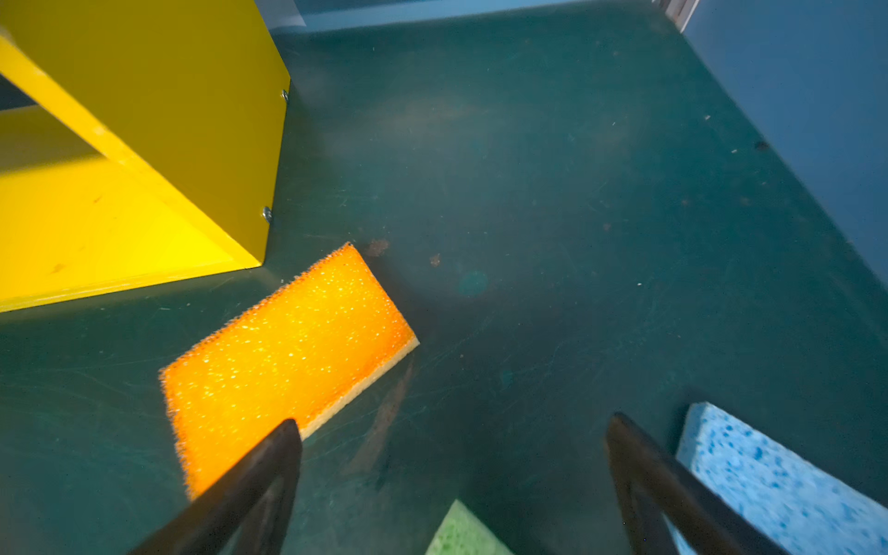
To shift the view from the green sponge at (x=464, y=536) toward the orange sponge at (x=303, y=351), should the camera pan left or right? Answer in JSON.
=> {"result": "left"}
Which way should the camera pan to bring the orange sponge at (x=303, y=351) to the middle of the frame: right or left? Answer in JSON.
=> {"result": "left"}
If only the left half of the picture were kept, would the part of the green board at (x=615, y=262) be cropped out? Answer in JSON.
=> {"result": "yes"}
